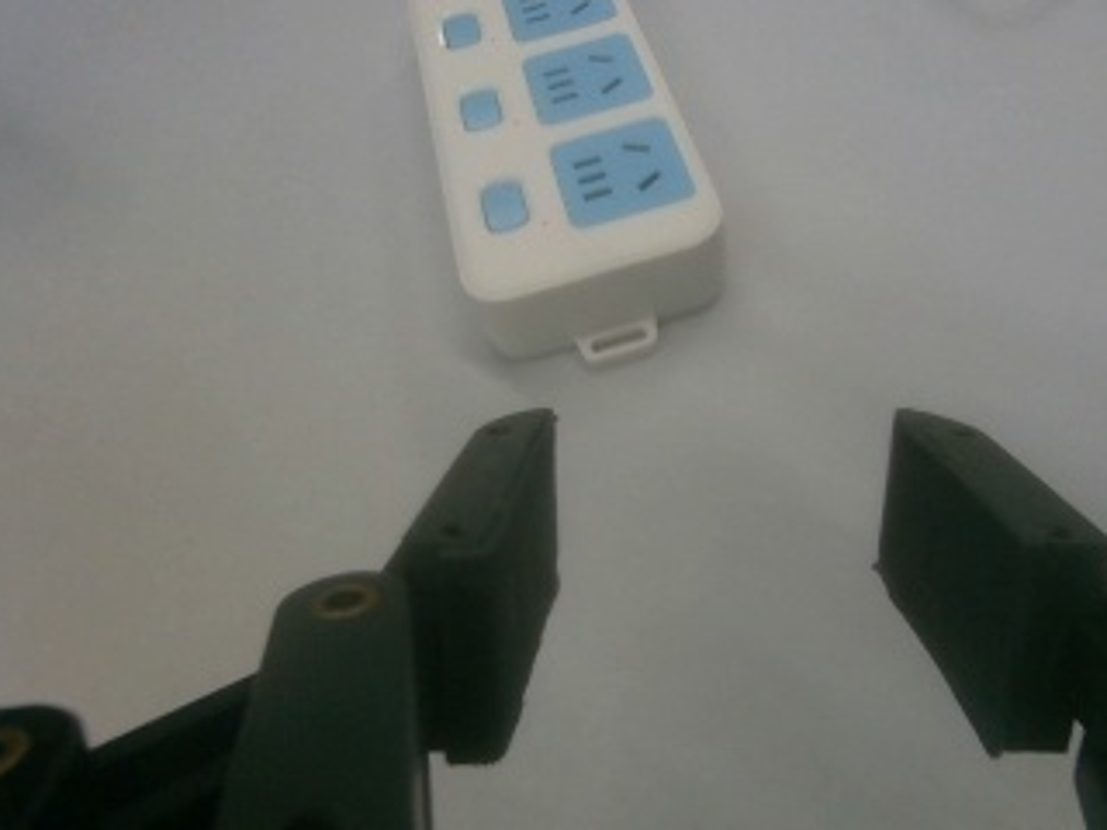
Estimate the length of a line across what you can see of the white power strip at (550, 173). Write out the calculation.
True size ~ 7.0 cm
Opposite edges: (443, 194), (692, 147)
Size in the image = sqrt((692 - 443)**2 + (194 - 147)**2) = 253 px
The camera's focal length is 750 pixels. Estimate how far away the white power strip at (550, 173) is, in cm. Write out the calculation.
Distance from the camera = focal length * true size / size in the image = 750 * 7.0 / 253 = 20.8 cm
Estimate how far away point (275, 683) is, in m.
0.059
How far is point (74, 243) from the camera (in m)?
0.256
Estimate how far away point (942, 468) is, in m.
0.085
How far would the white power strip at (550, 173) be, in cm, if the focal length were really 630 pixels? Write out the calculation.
Distance from the camera = focal length * true size / size in the image = 630 * 7.0 / 253 = 17.4 cm
